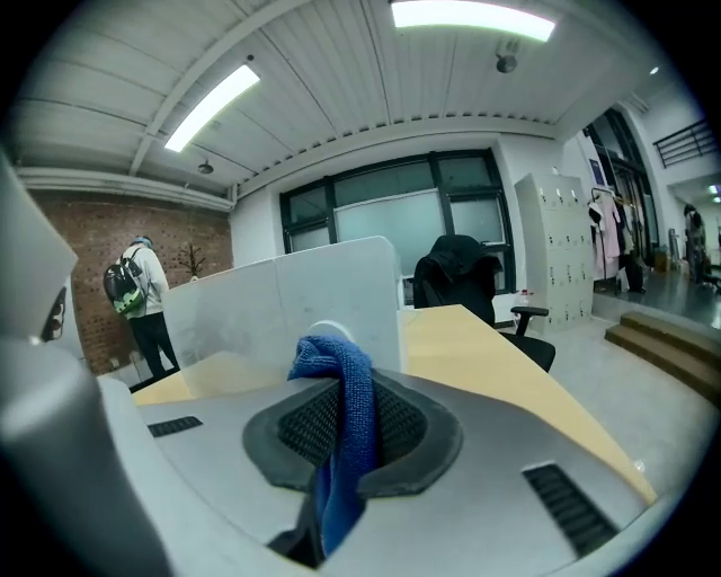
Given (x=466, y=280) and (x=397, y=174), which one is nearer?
(x=466, y=280)

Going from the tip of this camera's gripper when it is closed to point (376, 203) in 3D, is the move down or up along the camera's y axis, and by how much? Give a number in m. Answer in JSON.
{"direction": "up", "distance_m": 1.353}

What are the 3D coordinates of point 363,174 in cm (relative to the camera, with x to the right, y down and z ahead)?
(13.4, -187.1, 257.5)

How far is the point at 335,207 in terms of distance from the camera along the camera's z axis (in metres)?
2.72

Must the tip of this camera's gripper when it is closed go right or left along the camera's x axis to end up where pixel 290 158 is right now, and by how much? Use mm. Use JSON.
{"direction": "left", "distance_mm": 1057}

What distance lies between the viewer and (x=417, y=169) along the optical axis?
7.696 feet

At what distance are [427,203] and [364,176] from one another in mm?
1137

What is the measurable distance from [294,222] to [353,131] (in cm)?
176.9

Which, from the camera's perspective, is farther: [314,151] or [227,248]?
[227,248]

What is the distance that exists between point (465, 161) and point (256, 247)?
3835 millimetres

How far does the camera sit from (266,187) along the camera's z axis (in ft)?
8.58

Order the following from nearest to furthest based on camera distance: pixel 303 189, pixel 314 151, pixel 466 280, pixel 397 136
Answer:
pixel 466 280 < pixel 397 136 < pixel 314 151 < pixel 303 189

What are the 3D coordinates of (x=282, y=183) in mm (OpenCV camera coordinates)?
(-1248, -1754, 2547)

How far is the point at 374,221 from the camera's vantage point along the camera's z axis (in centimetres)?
259.1

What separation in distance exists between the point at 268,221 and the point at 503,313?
4.00 meters

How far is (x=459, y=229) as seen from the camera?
222.2 centimetres

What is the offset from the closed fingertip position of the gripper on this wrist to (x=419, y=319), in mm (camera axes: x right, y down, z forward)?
(283, 92, 597)

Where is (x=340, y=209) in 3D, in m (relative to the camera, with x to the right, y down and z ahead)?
(-0.242, -1.275, 2.703)

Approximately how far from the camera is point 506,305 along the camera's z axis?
201.8cm

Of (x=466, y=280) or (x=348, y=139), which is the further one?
(x=348, y=139)

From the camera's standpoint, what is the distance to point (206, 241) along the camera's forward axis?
2481 millimetres

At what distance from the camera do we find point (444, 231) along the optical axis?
91.44 inches

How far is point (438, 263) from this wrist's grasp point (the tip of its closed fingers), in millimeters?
887

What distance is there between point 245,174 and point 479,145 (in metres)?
3.87

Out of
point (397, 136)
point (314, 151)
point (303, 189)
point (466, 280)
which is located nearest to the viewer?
point (466, 280)

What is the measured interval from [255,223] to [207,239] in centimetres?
94.9

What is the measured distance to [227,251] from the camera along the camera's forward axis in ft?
9.56
